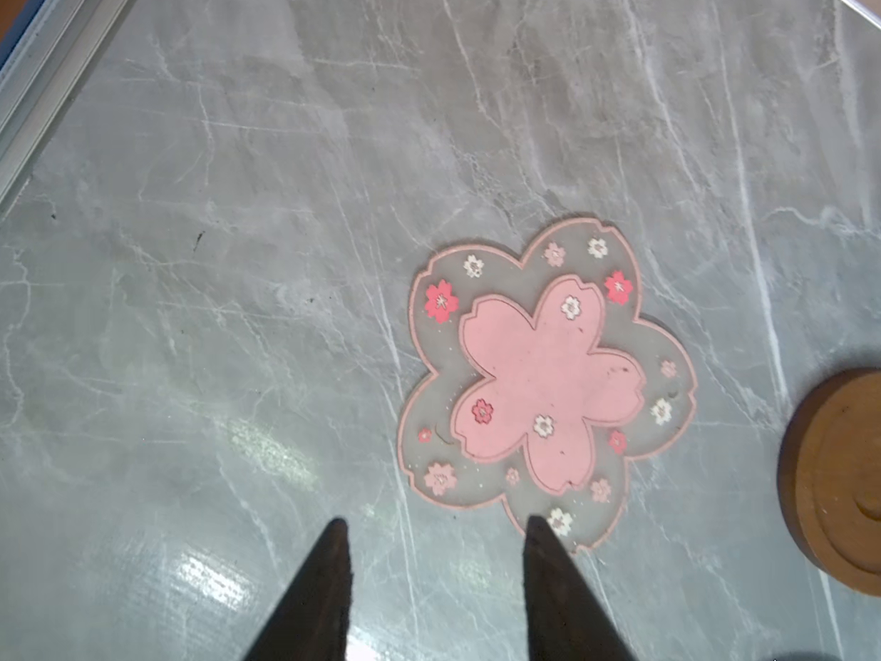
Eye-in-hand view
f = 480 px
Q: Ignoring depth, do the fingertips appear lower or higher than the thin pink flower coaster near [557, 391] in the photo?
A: lower
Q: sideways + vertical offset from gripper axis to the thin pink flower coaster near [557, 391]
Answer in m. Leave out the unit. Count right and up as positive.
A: [+0.062, -0.070]
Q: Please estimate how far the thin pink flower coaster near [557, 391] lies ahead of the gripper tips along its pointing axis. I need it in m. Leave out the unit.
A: 0.128
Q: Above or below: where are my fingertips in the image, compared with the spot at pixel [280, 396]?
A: below
